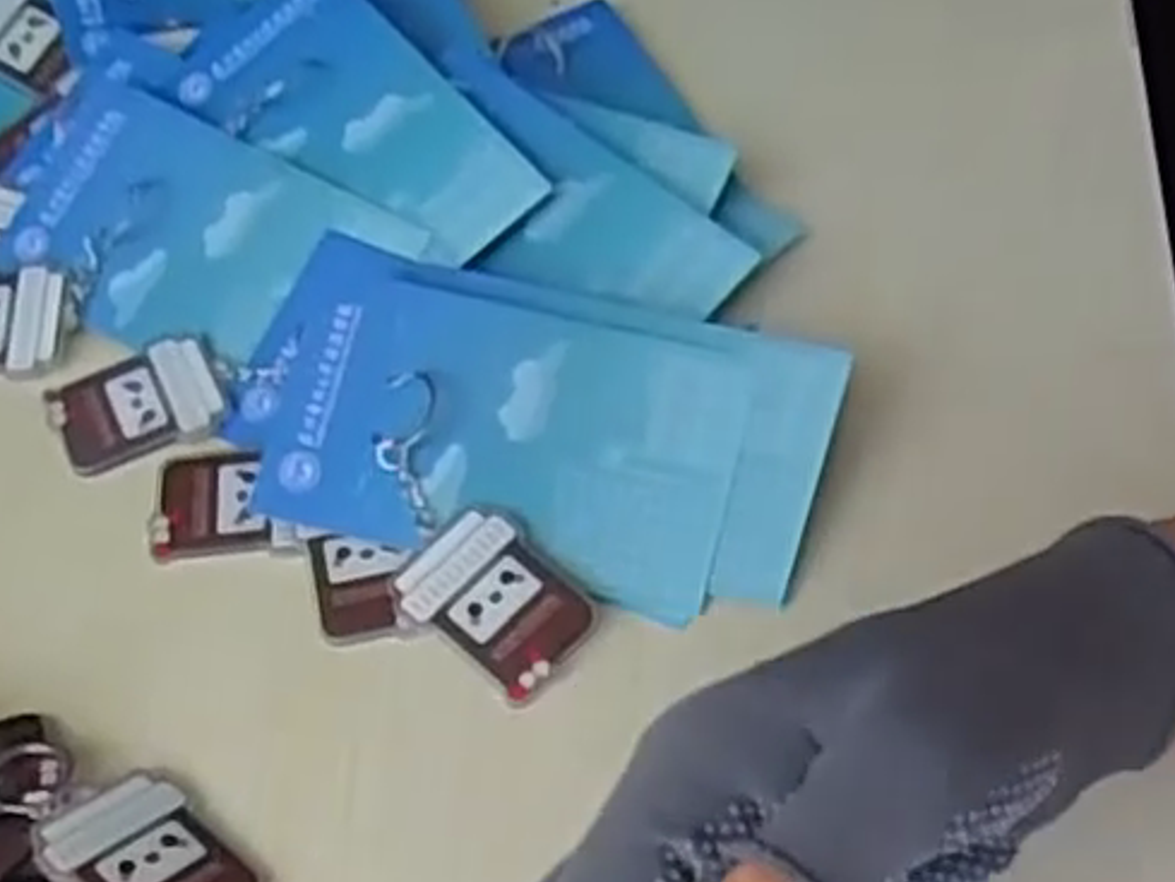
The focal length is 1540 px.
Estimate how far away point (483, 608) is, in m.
0.42
